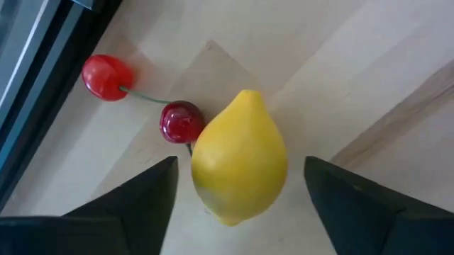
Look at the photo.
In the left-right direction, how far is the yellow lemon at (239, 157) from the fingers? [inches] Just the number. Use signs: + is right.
-0.2
